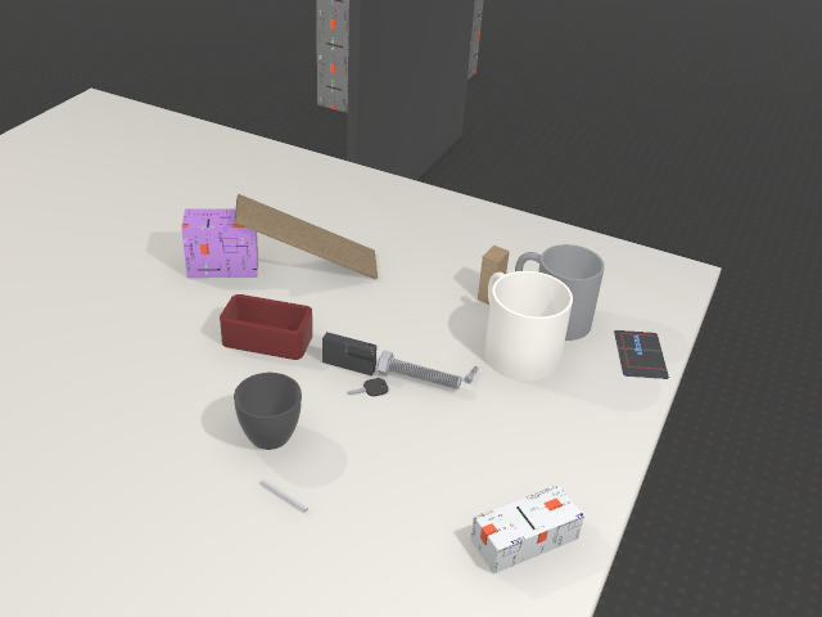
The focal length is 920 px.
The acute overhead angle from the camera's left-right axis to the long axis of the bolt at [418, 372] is 19°.
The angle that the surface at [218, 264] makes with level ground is 90°.
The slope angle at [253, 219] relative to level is 26°.
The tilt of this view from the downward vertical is 53°.
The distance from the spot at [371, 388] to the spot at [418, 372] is 5.5 centimetres.
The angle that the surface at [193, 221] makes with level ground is 2°.
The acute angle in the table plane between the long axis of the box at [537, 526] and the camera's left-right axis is 28°.
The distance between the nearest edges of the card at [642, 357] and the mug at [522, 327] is 7.2 centimetres.
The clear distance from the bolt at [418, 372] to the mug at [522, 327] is 5.2 centimetres.
